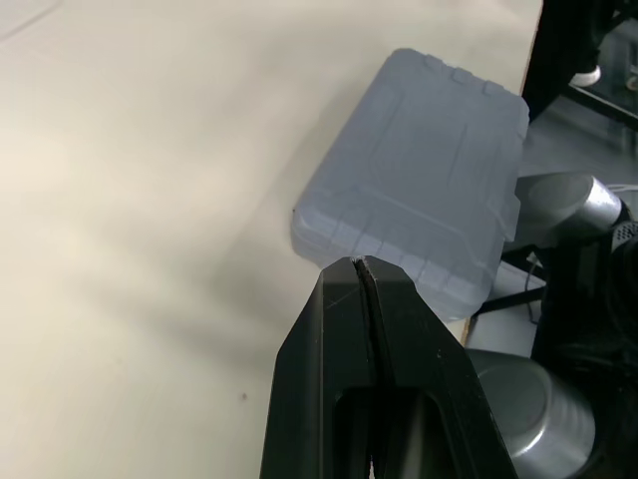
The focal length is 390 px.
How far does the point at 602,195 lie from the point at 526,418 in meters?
0.250

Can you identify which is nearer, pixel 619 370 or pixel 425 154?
pixel 425 154

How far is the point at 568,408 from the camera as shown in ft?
0.908

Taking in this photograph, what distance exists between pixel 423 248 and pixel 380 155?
0.197 ft

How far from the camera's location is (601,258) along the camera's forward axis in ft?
1.058

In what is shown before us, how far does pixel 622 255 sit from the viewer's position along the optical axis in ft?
1.018

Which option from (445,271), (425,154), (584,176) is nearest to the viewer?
(445,271)

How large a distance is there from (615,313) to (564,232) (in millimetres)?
124

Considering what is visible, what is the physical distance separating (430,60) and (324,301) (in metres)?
0.259

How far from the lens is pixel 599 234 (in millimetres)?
342

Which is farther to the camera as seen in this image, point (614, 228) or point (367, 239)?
point (614, 228)

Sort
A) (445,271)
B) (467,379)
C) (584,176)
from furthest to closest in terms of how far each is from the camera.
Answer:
(584,176)
(445,271)
(467,379)

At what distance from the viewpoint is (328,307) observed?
0.222 ft

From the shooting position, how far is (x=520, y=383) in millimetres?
298

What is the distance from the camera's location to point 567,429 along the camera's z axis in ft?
0.889

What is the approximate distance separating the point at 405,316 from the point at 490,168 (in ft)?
0.655

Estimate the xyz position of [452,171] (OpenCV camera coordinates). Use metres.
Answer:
(0.075, -0.039, 0.226)

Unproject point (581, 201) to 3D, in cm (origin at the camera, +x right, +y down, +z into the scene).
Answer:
(25.9, -3.8, 38.9)

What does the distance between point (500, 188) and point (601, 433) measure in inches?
7.66

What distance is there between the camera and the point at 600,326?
300 millimetres

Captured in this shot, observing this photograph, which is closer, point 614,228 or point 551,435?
point 551,435

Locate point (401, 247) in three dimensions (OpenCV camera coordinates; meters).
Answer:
(0.040, 0.004, 0.197)

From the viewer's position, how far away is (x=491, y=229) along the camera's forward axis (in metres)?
0.217
